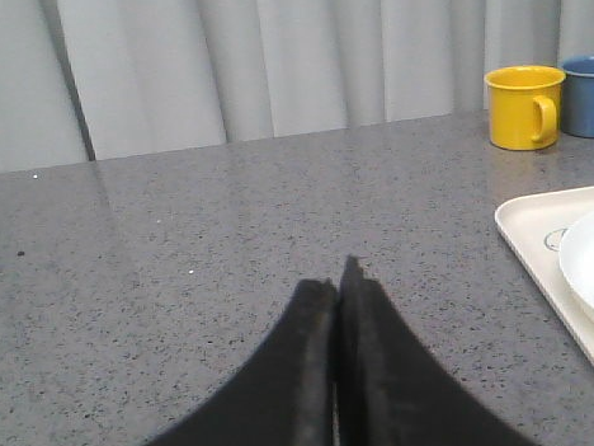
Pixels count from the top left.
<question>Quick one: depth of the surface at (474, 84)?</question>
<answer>approx. 73.9 cm</answer>
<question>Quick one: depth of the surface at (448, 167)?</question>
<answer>approx. 60.3 cm</answer>
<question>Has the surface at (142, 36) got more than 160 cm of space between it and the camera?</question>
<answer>nope</answer>
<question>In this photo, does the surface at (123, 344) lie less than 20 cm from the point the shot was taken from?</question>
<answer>nope</answer>
